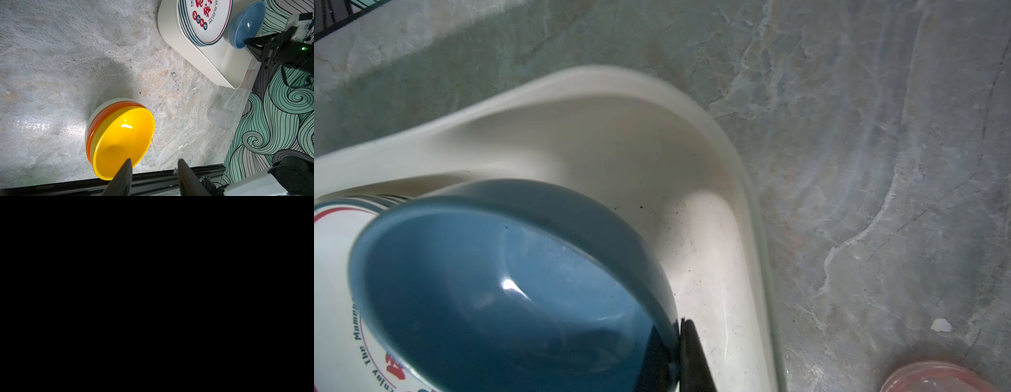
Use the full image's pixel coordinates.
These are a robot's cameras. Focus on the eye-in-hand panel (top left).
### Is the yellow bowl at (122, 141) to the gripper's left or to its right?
Left

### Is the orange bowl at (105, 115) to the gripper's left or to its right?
Left

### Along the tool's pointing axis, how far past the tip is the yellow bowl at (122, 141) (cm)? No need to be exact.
Roughly 9 cm

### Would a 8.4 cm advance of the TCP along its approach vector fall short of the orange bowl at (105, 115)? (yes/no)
No

